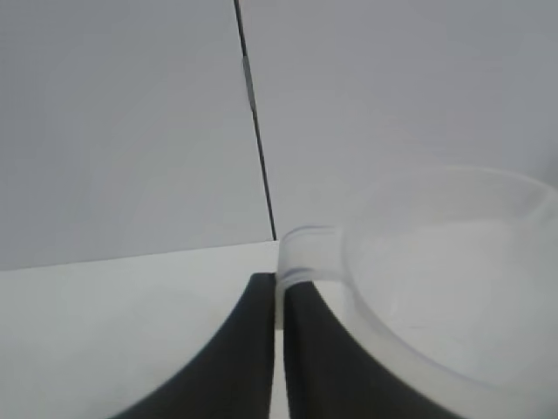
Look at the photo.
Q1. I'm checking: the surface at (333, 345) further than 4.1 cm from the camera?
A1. yes

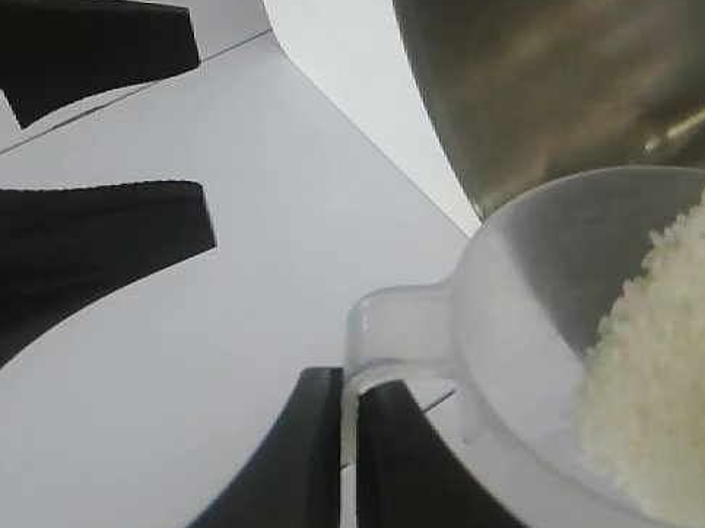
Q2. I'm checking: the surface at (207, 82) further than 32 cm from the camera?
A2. yes

